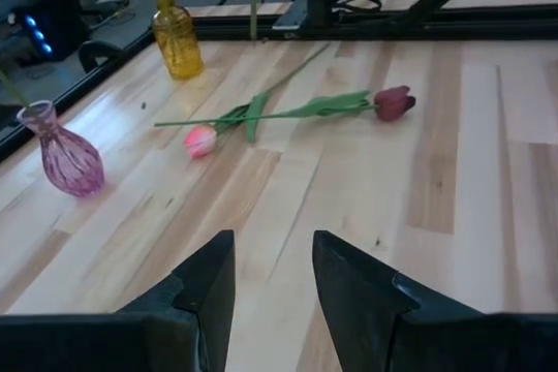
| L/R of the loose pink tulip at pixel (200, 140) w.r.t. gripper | left |
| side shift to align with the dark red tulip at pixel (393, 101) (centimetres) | right by 16.0 |
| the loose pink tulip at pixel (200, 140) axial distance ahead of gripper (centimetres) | 29.5 |
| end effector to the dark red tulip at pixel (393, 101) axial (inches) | 11.6 |
